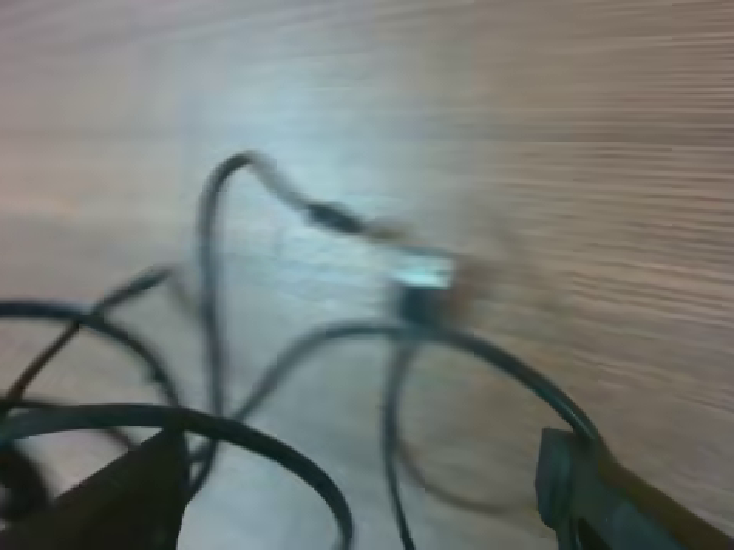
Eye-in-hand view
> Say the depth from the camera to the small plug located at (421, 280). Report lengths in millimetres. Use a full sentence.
From the look of it, the small plug located at (421, 280) is 189 mm from the camera.
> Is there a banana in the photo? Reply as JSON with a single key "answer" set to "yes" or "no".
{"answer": "no"}
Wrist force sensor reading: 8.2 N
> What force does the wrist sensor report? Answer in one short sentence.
The wrist sensor reports a force of 8.2 N.
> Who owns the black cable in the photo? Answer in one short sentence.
I can't tell from the photo who owns the cable.
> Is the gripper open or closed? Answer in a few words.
It is open.
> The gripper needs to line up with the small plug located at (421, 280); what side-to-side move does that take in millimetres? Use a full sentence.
The sideways correction needed to align the end effector with the small plug located at (421, 280) is 18 mm to the right.
